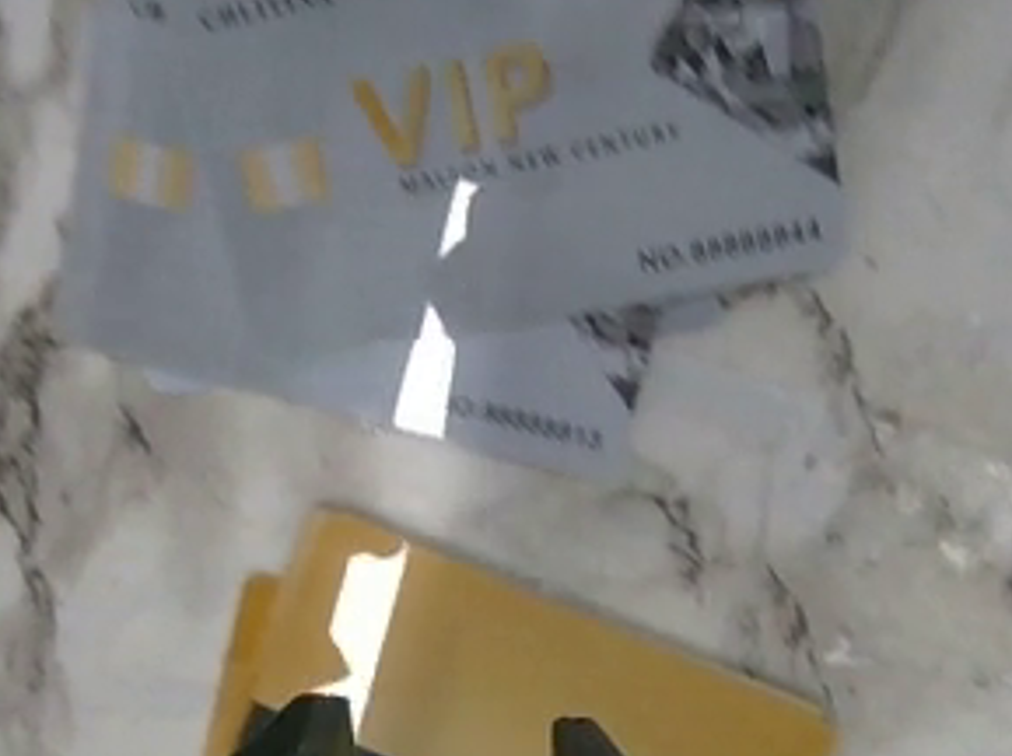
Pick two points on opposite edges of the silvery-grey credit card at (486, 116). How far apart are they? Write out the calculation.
True size ≈ 10.5 cm
Endpoints: (80, 198), (822, 50)
Apparent size = √((822 - 80)² + (198 - 50)²) = 757 px
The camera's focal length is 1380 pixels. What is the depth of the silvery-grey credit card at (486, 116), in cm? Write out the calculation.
Depth = focal length · true size / apparent size = 1380 · 10.5 / 757 = 19.1 cm
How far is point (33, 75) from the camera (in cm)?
19.4
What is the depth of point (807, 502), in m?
0.20
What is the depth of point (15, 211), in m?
0.20
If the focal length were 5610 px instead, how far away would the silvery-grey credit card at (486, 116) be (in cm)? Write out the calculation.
Depth = focal length · true size / apparent size = 5610 · 10.5 / 757 = 77.8 cm
